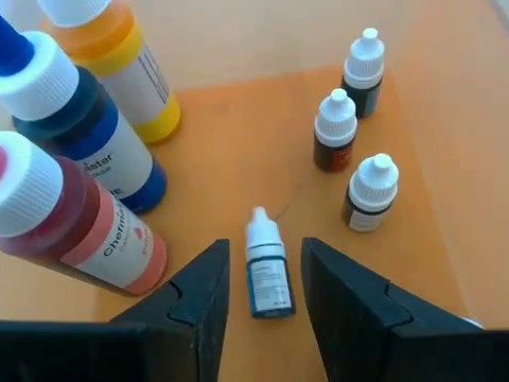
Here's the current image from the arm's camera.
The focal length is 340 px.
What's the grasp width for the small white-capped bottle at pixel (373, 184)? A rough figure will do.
0.02 metres
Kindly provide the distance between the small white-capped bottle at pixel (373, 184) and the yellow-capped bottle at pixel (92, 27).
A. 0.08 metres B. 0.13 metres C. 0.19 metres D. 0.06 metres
B.
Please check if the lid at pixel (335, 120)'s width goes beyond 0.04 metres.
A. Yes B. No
B.
